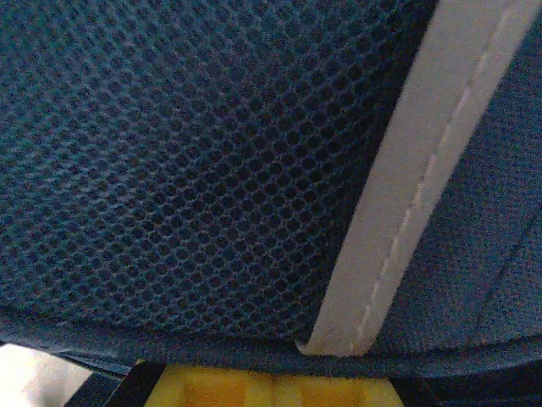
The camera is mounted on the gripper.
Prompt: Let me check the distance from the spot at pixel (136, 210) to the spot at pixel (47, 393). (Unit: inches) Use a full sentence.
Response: The distance separating the spot at pixel (136, 210) and the spot at pixel (47, 393) is roughly 6.7 inches.

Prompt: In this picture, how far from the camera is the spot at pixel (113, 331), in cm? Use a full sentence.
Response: The spot at pixel (113, 331) has a depth from the camera of 6.6 centimeters.

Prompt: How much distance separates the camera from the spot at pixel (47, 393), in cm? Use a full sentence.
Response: The spot at pixel (47, 393) lies at roughly 17.1 centimeters from the camera.

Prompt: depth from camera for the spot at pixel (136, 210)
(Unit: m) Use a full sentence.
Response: The depth of the spot at pixel (136, 210) is 0.065 meters.

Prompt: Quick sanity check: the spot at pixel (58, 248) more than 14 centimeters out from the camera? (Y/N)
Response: N

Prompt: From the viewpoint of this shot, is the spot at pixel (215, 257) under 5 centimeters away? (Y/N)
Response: N

